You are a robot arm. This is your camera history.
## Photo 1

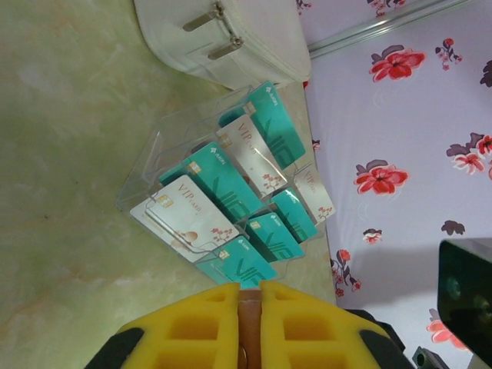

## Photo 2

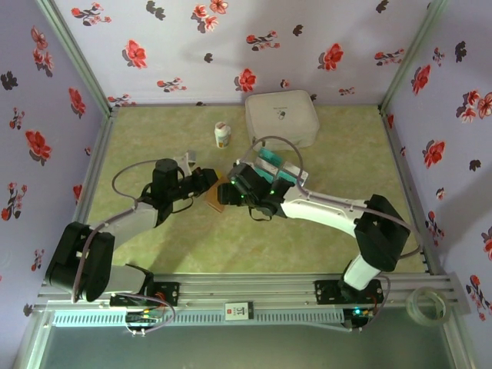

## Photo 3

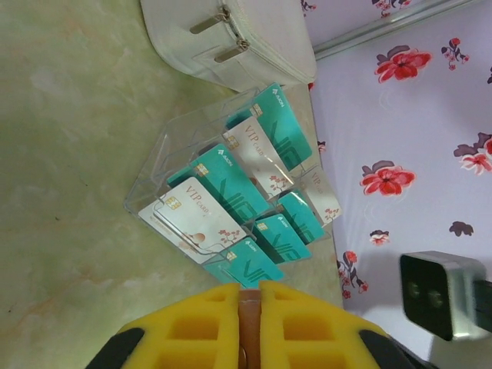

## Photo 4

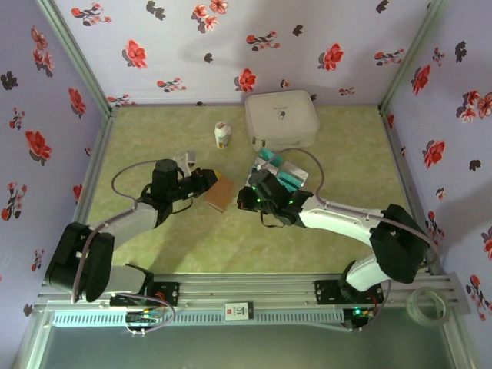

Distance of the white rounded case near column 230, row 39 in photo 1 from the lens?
Depth: 10.6 inches.
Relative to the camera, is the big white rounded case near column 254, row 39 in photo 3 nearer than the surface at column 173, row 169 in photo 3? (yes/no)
no
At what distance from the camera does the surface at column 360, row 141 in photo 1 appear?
29.6 inches, roughly.
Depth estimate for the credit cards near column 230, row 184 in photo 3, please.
Close to 10.1 inches.
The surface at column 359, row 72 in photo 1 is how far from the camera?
It's about 29.9 inches away.
